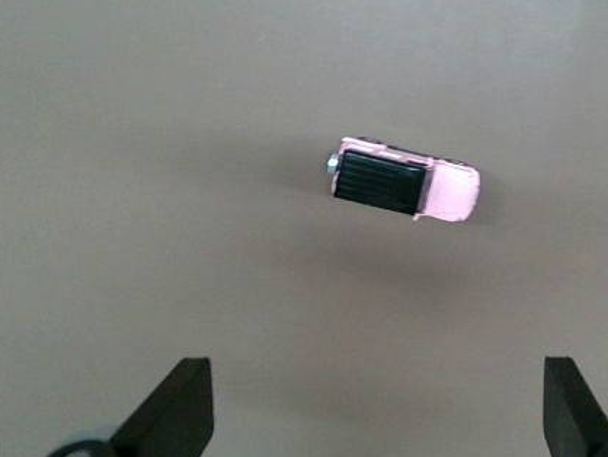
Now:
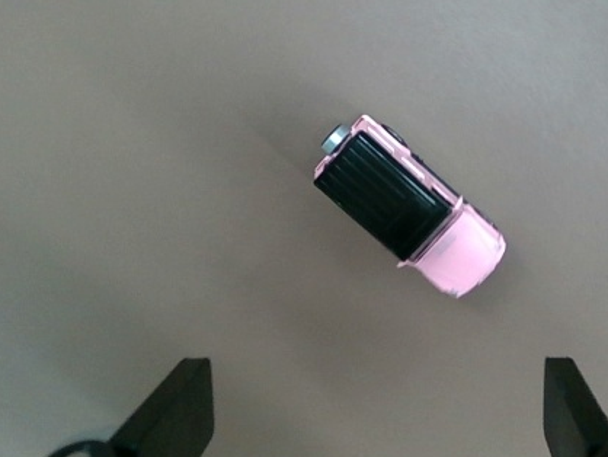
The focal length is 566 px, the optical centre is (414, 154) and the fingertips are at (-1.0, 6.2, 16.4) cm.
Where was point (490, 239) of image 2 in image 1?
[464, 173]
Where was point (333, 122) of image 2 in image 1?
[325, 153]
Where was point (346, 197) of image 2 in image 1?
[359, 194]
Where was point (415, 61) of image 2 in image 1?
[357, 86]
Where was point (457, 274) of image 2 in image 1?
[454, 206]
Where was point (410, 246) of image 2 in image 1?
[413, 204]
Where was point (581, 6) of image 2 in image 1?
out of view
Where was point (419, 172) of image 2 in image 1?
[396, 155]
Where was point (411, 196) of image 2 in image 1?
[397, 173]
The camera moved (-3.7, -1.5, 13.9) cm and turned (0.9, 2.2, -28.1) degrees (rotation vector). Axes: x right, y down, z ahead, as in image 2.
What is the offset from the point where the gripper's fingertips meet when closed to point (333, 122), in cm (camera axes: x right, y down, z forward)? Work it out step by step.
Same point in image 1: (325, 153)
Lens distortion: small, but the parallax is too slight for a reliable depth
Estimated depth ≈ 36.4 cm
Right of the camera = (x - centre x) * depth / focal length = (333 - 414) * 36.4 / 566 = -5.2 cm
Down from the camera = (y - centre y) * depth / focal length = (122 - 154) * 36.4 / 566 = -2.1 cm
From the fingertips = (right, down, depth) - fingertips = (-5.2, -2.1, 36.4) - (-1.0, 6.2, 16.4) = (-4.2, -8.3, 20.0) cm
Is that point where the fingertips would close? no
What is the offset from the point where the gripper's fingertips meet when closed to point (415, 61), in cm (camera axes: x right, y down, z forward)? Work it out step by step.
Same point in image 1: (357, 86)
Lens distortion: small
Without the rotation = (357, 86) rotated by (-0.9, -2.2, 28.1) degrees = (373, 70)
Shift in x = 373 - 415 = -42 px
Pixels from centre = 373 - 414 = -41 px
Depth = (focal length * move right - pixels from centre * move ahead) / shift = (566 * (-3.7) - (-41) * 13.9) / (-42) = (-2094.2 - (-569.9)) / (-42) = -1524.3 / (-42) = 36.3 cm
Right of the camera = (x - centre x) * depth / focal length = (415 - 414) * 36.3 / 566 = 0.1 cm
Down from the camera = (y - centre y) * depth / focal length = (61 - 154) * 36.3 / 566 = -6.0 cm
From the fingertips = (right, down, depth) - fingertips = (0.1, -6.0, 36.3) - (-1.0, 6.2, 16.4) = (1.1, -12.2, 19.9) cm
Is that point where the fingertips would close? no
